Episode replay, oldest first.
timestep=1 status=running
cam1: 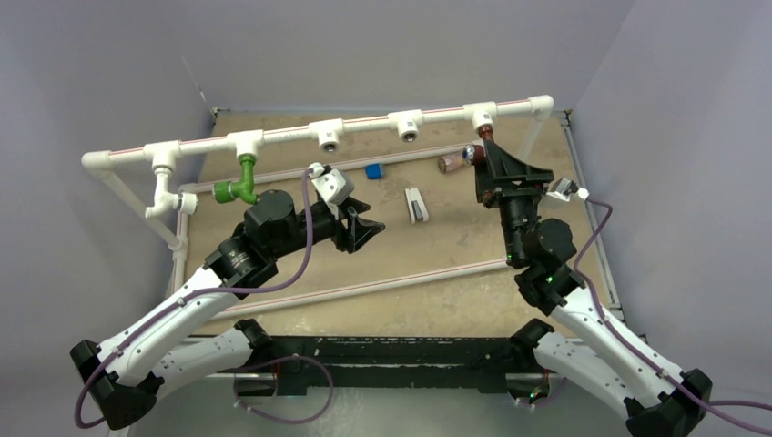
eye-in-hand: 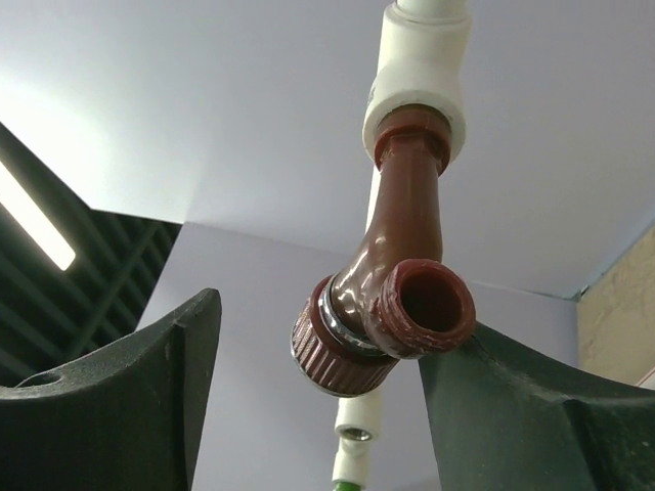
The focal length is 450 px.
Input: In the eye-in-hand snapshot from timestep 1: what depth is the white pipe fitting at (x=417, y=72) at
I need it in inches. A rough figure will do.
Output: 6
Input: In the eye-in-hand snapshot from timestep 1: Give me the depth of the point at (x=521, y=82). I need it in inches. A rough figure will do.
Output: 23
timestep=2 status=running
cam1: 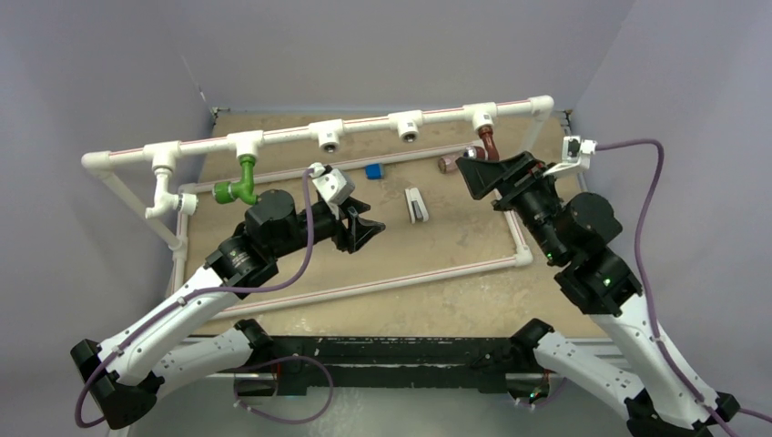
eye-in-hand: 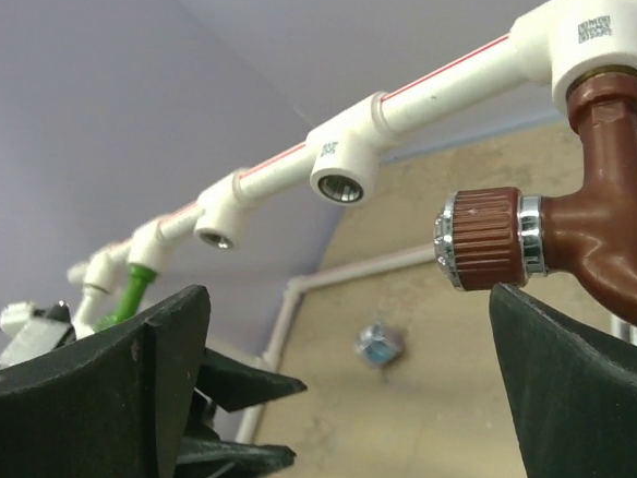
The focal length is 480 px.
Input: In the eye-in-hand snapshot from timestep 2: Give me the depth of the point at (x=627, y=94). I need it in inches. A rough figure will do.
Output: 6
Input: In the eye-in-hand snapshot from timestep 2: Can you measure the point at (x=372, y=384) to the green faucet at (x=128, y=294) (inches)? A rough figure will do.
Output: 15
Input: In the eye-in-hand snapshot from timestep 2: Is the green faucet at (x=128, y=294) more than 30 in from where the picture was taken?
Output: no
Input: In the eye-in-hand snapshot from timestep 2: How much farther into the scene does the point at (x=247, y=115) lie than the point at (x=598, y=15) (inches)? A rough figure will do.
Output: 31
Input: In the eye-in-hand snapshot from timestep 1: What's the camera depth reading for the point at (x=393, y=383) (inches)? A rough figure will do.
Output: 34
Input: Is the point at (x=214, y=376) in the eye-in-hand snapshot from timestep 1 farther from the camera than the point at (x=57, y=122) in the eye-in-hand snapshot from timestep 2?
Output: yes
